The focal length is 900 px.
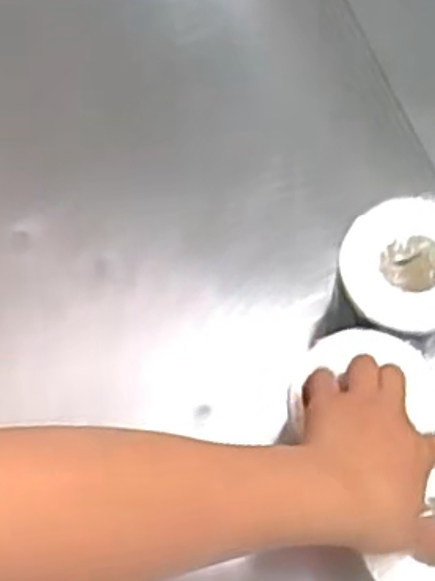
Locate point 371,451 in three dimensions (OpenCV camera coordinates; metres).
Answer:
(0.081, 0.084, 0.460)

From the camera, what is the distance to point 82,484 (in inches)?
11.83

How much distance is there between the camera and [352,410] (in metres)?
0.48

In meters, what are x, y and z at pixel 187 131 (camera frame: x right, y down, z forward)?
(-0.029, -0.159, 0.953)

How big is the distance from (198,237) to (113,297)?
185mm

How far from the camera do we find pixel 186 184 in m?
0.93

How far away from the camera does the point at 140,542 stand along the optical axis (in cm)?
31.6

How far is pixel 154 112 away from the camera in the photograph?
3.250ft

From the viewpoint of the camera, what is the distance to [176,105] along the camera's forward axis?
98.5cm

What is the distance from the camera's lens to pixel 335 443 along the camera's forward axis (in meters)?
0.45

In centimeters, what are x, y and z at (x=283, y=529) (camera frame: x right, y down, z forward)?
(2.9, 10.5, 38.1)

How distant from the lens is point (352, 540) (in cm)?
42.0

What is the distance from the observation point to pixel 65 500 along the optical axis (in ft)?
0.97

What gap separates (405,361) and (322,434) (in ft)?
0.39
